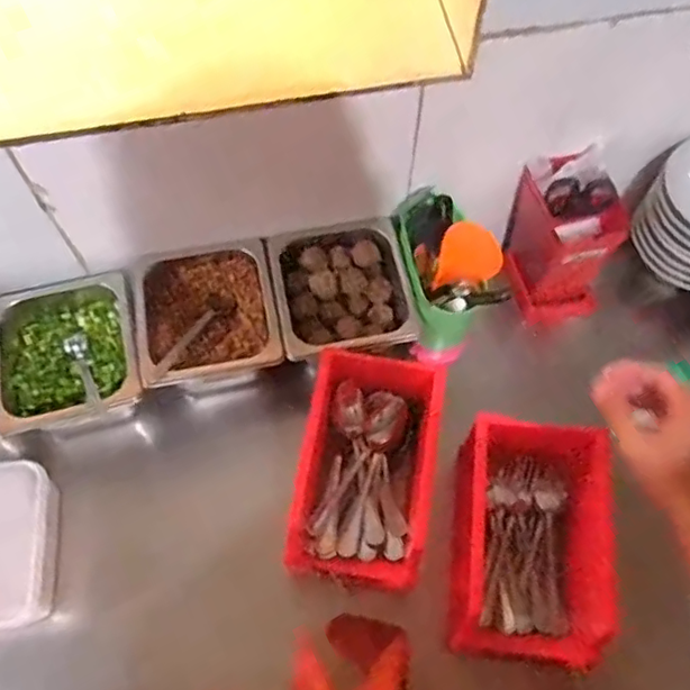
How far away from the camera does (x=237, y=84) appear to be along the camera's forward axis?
99.5cm

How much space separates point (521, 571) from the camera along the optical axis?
0.704m

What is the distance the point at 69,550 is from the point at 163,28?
73.8cm

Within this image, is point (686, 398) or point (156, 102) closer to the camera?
point (686, 398)

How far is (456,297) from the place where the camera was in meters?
0.710

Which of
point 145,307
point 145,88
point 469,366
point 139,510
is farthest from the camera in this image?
point 469,366

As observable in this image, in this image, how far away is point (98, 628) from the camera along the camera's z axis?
2.748 ft

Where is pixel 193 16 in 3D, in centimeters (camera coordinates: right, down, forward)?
(-22.0, -47.9, 94.3)

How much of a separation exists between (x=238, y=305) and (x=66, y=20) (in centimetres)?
50.3

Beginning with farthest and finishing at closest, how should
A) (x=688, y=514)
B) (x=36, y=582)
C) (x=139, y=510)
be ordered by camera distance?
(x=139, y=510), (x=36, y=582), (x=688, y=514)

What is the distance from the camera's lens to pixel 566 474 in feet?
2.314

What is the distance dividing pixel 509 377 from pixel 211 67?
26.68 inches

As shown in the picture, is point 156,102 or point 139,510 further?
point 156,102

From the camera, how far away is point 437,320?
79.5 cm

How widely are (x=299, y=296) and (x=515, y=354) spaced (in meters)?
0.431

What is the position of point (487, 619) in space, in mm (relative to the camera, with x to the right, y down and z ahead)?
(147, 284, 680)

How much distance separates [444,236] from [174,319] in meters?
0.339

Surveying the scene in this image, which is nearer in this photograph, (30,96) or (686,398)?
(686,398)

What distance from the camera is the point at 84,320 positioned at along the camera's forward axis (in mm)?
791

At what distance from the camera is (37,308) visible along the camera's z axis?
799mm

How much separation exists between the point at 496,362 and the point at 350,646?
561 millimetres

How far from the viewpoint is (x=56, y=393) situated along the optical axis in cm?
75.9

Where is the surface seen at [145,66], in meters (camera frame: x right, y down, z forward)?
(-0.301, -0.420, 0.978)
